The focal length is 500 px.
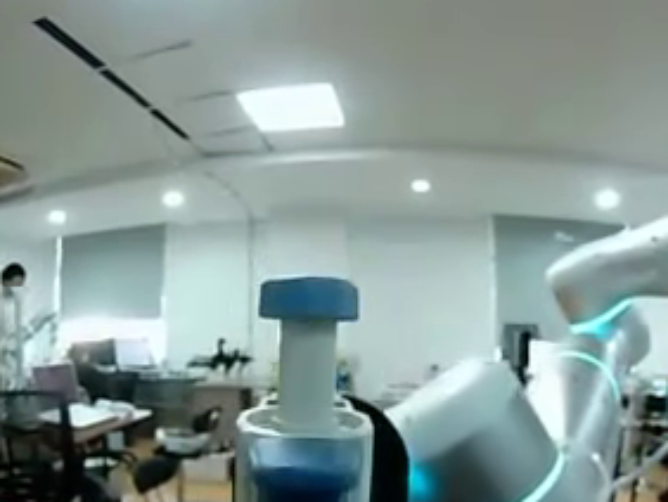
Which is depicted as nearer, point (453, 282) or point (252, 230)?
point (453, 282)

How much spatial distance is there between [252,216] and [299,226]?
0.563 m

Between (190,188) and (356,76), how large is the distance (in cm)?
227.0

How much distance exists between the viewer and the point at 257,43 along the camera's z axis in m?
2.497

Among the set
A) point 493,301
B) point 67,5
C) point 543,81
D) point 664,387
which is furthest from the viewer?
point 493,301

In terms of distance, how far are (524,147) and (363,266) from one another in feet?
7.394

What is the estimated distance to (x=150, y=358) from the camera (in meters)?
5.482

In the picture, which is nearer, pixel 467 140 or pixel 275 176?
pixel 467 140

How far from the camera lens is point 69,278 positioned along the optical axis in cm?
595.5

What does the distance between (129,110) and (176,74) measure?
22.40 inches

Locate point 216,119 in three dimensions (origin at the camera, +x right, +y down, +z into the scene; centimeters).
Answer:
(-78.6, -95.1, 339.2)

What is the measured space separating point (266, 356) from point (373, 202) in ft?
6.541

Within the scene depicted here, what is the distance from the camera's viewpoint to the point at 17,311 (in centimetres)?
272.2

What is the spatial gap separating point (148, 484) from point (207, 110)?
2.391 metres

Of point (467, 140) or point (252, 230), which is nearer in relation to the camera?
point (467, 140)

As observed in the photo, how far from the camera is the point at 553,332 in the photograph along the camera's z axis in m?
5.048

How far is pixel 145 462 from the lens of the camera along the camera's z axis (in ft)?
6.504

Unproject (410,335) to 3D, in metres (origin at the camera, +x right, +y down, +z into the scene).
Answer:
(0.806, 0.858, 5.156)

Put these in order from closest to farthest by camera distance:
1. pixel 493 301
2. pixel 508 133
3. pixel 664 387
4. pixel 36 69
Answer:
pixel 36 69, pixel 508 133, pixel 664 387, pixel 493 301

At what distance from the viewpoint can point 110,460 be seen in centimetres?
251.8

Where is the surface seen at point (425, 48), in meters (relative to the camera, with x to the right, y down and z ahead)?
(0.495, -1.123, 2.558)

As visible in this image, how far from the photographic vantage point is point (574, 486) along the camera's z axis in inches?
11.64

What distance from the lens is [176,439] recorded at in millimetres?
2467
